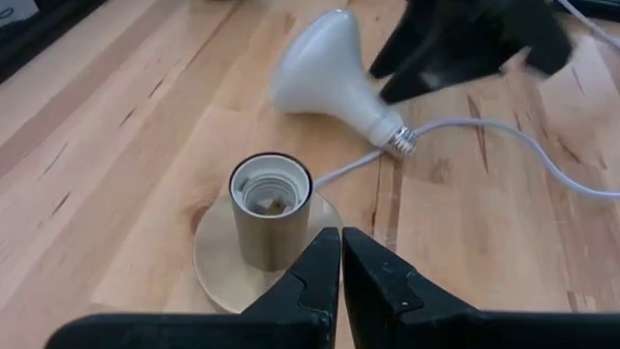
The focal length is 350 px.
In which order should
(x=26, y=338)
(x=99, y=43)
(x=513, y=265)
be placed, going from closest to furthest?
(x=26, y=338)
(x=513, y=265)
(x=99, y=43)

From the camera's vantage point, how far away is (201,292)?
8.71 inches

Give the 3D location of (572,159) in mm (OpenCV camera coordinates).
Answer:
(238, -13, 313)

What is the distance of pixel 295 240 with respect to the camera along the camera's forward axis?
0.655ft

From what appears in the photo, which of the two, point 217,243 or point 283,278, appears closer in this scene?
point 283,278

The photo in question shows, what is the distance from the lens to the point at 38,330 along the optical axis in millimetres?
201

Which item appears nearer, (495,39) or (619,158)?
(495,39)

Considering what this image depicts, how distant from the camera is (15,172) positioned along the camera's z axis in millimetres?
265

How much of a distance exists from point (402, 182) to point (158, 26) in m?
0.318

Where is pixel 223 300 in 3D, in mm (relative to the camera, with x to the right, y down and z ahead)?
(-54, 79, 218)

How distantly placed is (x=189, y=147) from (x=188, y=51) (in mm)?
136

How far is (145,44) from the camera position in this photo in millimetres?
372

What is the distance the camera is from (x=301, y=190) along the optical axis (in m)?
0.188

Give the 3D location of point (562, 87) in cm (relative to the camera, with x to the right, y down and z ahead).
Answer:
(27.5, -9.5, 37.9)

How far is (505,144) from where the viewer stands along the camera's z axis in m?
0.319

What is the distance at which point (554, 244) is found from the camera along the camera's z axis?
261mm

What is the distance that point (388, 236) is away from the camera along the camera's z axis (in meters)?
0.255

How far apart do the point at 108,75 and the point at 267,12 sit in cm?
19.6

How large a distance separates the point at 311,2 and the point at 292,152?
25.4cm

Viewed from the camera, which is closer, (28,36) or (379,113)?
(379,113)

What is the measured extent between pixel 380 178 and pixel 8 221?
10.72 inches

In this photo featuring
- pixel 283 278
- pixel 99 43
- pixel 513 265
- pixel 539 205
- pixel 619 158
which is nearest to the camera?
pixel 283 278

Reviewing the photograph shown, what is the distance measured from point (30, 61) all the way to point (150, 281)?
0.275 metres
